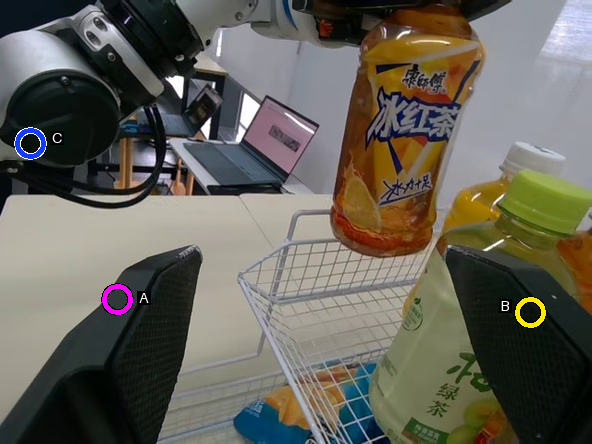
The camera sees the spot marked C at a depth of 20.9 centimetres.
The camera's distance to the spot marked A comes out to 6.7 centimetres.
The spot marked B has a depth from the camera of 6.8 centimetres.
